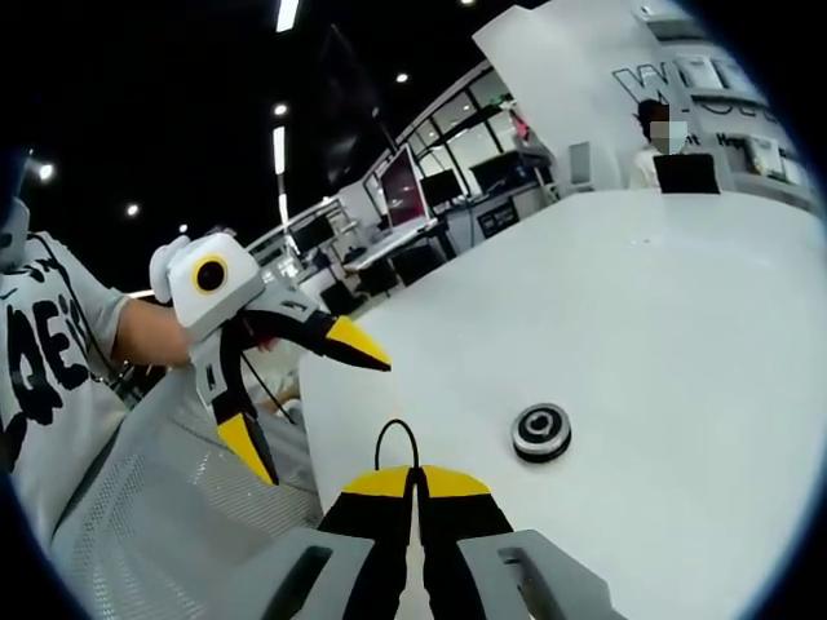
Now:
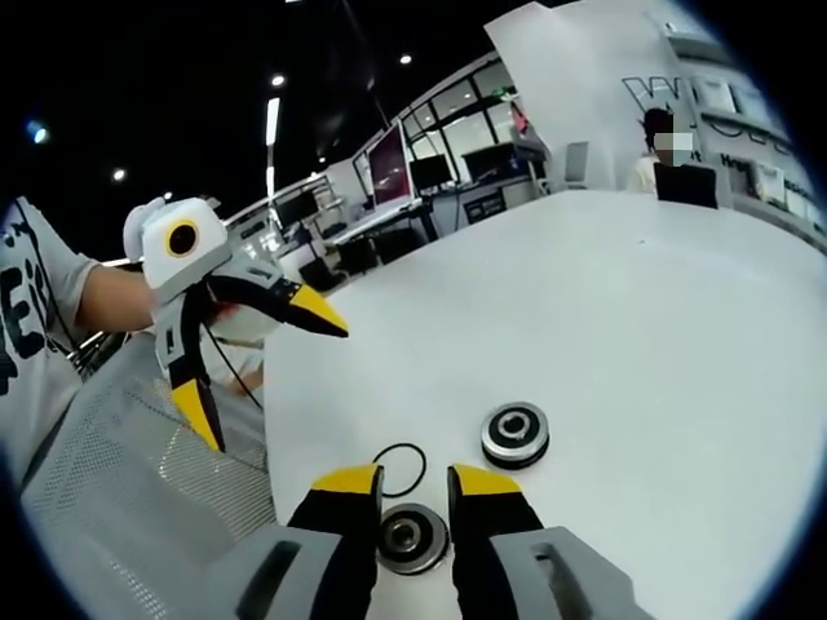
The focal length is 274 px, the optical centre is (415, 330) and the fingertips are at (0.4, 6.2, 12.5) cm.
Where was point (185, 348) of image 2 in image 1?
[227, 383]
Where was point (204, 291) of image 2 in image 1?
[241, 326]
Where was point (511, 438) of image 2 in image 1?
[537, 435]
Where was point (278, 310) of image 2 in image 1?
[316, 343]
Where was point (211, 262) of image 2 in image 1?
[243, 297]
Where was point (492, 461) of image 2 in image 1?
[522, 456]
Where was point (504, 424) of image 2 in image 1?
[531, 423]
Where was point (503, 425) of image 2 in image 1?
[530, 424]
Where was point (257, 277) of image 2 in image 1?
[292, 309]
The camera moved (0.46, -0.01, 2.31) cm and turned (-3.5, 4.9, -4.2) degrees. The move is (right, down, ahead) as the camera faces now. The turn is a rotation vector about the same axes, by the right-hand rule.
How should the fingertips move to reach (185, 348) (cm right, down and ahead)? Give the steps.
Match in image 1: (227, 383)
Lens distortion: too large to triangulate
Depth by eye ≈ 13.6 cm
Right of the camera ≈ -15.5 cm
Down from the camera ≈ 1.2 cm
Offset = (right, down, depth) - fingertips = (-15.5, 1.2, 13.6) - (0.4, 6.2, 12.5) = (-15.9, -5.0, 1.1) cm
Is that point where the fingertips would close? no
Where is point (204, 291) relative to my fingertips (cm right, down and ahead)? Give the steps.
Match in image 1: (241, 326)
Lens distortion: too large to triangulate
Depth by eye ≈ 18.5 cm
Right of the camera ≈ -18.3 cm
Down from the camera ≈ -3.4 cm
Offset = (right, down, depth) - fingertips = (-18.3, -3.4, 18.5) - (0.4, 6.2, 12.5) = (-18.7, -9.6, 6.0) cm
Is that point where the fingertips would close? no
